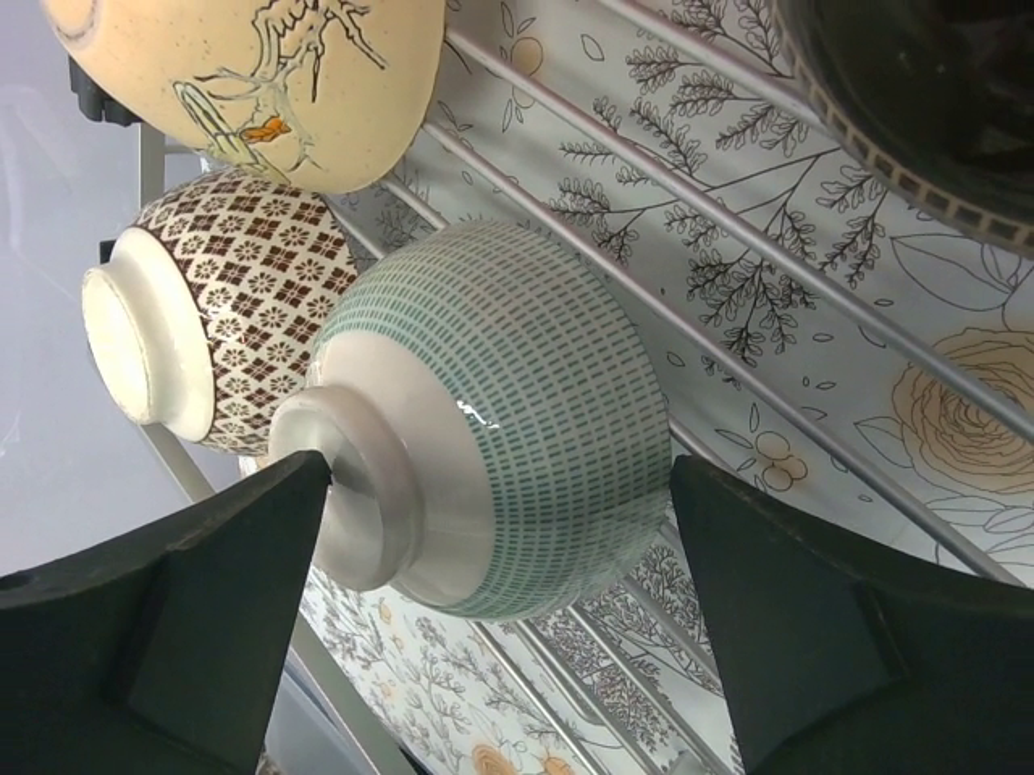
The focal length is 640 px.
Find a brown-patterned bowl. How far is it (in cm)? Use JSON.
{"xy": [205, 307], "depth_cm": 19.1}
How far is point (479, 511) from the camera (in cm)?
13.0
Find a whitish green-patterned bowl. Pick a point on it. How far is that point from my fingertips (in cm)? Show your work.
Where the fingertips would meet: at (498, 470), depth ≈ 14.9 cm
Whitish green-patterned bowl: at (482, 402), depth ≈ 12.9 cm
Forward = object depth - fingertip depth = 12.9 - 14.9 = -2.0 cm
Right of the fingertips ≈ -0.3 cm
Down from the fingertips ≈ -1.6 cm
Total distance = √(forward² + right² + down²) = √((-2.0)² + (-0.3)² + (-1.6)²) = 2.6 cm
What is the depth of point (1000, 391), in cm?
13.7
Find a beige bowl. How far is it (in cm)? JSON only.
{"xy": [302, 92], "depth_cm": 14.8}
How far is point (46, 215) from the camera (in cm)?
33.7
